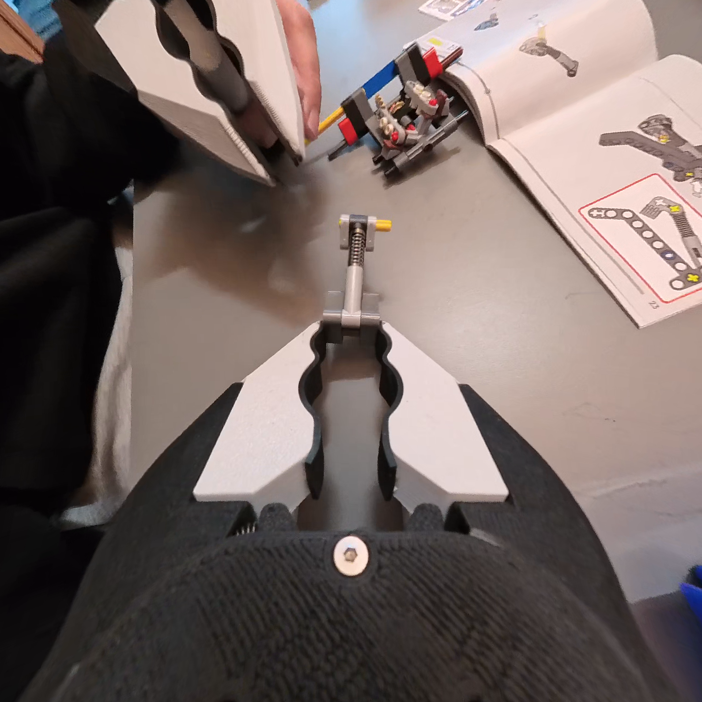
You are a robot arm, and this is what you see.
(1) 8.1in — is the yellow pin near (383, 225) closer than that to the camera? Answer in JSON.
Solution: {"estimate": true}
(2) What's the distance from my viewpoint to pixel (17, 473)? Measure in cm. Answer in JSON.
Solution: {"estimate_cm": 20.1}
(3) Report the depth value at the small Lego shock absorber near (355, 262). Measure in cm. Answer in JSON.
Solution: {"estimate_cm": 12.9}
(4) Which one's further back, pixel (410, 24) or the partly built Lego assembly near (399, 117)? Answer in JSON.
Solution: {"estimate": "pixel (410, 24)"}
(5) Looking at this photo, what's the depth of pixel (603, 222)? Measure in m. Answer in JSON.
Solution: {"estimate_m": 0.148}
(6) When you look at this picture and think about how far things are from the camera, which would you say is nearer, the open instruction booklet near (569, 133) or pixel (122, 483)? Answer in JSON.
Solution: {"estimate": "open instruction booklet near (569, 133)"}
